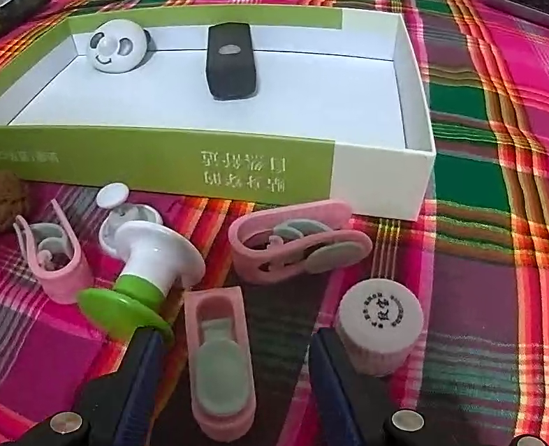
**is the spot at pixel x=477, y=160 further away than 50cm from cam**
No.

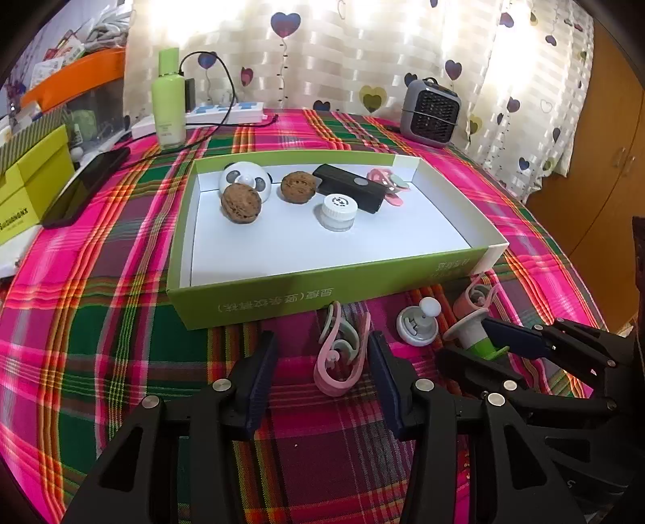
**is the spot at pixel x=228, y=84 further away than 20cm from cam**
Yes.

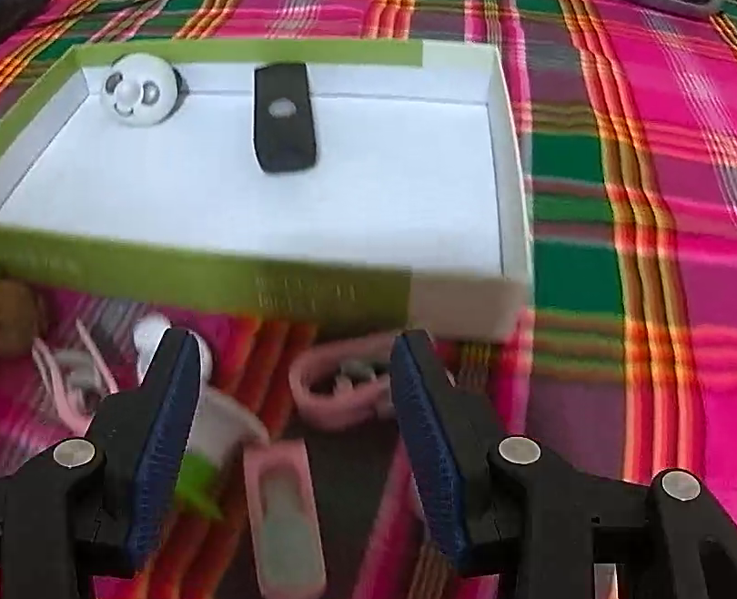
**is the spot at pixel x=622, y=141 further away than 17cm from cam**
Yes.

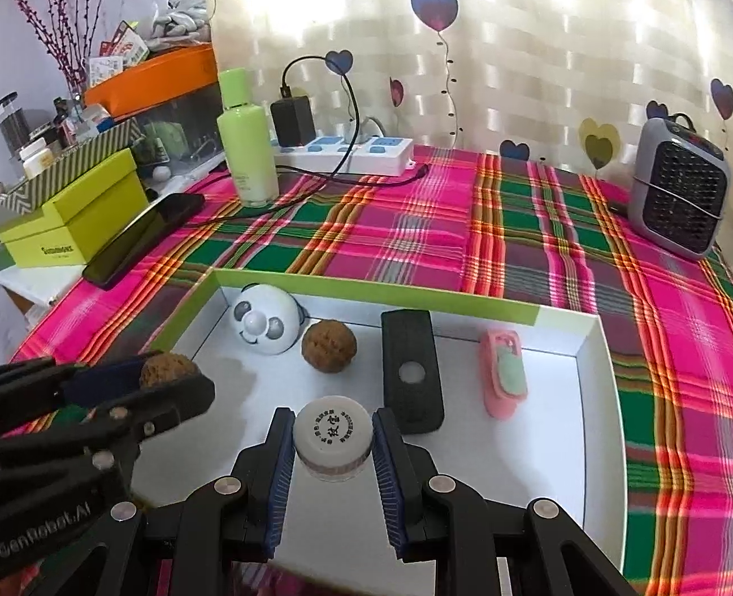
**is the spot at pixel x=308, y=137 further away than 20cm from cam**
Yes.

